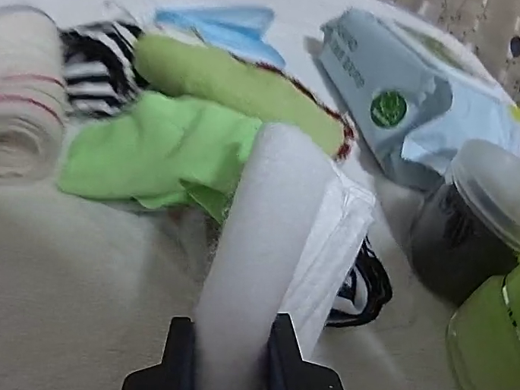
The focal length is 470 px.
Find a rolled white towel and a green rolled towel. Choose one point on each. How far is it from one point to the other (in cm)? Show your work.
Rolled white towel: pixel (266, 217), depth ≈ 12.1 cm
Green rolled towel: pixel (243, 84), depth ≈ 20.9 cm
Gap in the image plane ≈ 5.9 cm
Depth gap = 20.9 - 12.1 = 8.8 cm
Total distance = √(gap in the image plane² + depth gap²) = √(5.9² + 8.8²) = 10.6 cm
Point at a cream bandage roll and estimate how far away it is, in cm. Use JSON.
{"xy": [11, 107], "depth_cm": 14.7}
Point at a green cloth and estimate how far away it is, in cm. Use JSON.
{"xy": [163, 152], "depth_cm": 17.3}
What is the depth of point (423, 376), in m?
0.174
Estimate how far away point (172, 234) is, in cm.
18.3
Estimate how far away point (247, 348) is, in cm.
10.9
